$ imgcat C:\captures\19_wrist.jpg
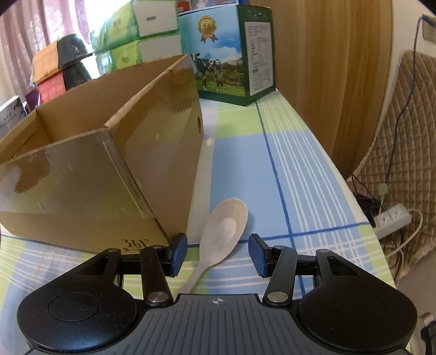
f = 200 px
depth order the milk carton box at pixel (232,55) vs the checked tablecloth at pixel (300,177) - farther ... milk carton box
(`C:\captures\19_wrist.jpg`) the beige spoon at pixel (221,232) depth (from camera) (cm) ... 17.5
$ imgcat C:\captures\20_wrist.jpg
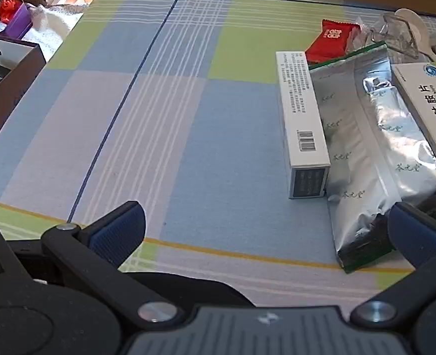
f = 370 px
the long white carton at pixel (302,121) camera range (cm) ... 25.8
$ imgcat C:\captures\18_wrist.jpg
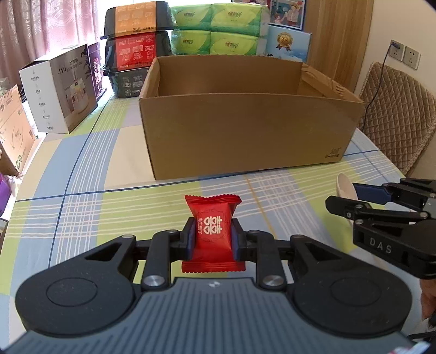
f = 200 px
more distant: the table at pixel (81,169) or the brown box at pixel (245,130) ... table
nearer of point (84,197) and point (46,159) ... point (84,197)
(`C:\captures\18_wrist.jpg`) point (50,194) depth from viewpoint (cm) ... 25.2
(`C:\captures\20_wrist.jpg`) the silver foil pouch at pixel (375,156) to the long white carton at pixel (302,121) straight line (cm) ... 5.9
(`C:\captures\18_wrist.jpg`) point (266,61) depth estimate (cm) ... 38.3
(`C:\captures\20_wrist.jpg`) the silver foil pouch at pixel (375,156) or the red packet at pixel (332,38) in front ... silver foil pouch
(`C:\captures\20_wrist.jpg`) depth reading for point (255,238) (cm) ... 25.0
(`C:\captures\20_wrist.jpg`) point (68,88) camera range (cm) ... 35.4
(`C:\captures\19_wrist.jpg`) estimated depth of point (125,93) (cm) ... 26.0
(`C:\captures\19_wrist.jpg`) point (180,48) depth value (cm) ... 32.6
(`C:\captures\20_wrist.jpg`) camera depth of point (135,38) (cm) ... 39.8
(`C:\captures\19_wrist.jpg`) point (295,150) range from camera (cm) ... 25.9
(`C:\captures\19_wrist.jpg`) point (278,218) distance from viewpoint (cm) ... 19.1
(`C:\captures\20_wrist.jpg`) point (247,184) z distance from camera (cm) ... 27.7
